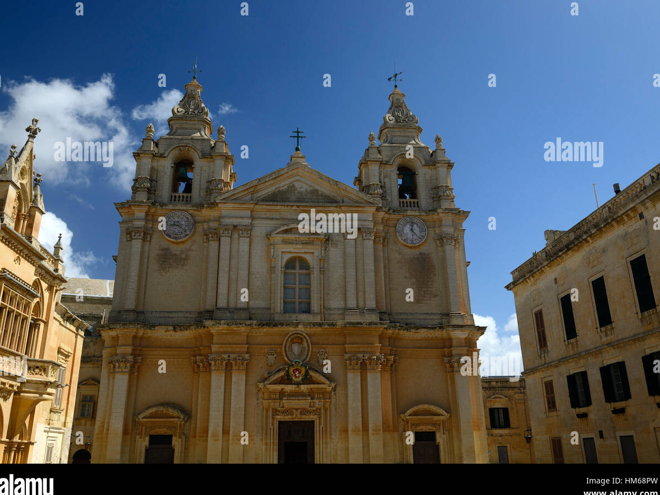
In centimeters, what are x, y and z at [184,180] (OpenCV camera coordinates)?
(-765, -354, 2722)

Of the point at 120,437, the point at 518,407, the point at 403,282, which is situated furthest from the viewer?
the point at 518,407

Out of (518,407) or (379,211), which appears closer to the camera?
(379,211)

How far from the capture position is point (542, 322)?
2519cm

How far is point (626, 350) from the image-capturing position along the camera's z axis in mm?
19033

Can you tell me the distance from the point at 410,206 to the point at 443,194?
1.79 meters

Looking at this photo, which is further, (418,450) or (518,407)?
(518,407)

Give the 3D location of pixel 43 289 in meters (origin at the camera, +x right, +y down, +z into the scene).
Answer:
(-11.13, 1.61, 20.09)

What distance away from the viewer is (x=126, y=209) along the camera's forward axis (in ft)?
82.5

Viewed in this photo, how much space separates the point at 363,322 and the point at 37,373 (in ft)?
41.5

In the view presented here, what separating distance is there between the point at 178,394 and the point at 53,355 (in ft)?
18.9

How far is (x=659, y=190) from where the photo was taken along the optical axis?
1765cm

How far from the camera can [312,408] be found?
22128 millimetres

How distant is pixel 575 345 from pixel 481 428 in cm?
541

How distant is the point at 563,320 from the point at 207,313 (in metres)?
16.0

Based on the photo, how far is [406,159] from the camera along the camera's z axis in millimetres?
28098

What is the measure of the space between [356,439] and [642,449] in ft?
34.3

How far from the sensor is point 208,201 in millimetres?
25811

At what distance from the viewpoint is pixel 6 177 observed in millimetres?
17478

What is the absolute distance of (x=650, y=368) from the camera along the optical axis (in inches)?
702

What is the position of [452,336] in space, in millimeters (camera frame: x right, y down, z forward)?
(5657, 4105, 23962)

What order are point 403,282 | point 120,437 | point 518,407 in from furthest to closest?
point 518,407, point 403,282, point 120,437

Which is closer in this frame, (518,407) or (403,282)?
(403,282)
